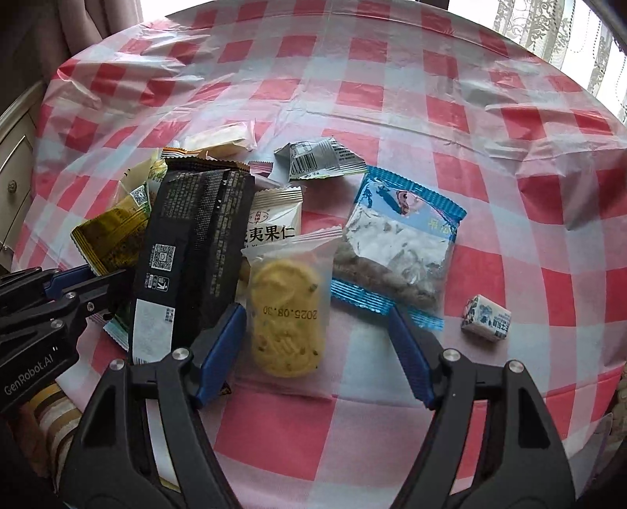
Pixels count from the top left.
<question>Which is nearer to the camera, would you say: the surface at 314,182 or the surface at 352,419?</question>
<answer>The surface at 352,419</answer>
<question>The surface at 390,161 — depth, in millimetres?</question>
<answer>198 mm</answer>
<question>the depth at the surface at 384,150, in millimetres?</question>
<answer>207 mm</answer>
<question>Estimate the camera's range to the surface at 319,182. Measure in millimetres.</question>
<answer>181 mm</answer>
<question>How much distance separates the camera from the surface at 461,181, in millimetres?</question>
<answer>190 mm</answer>
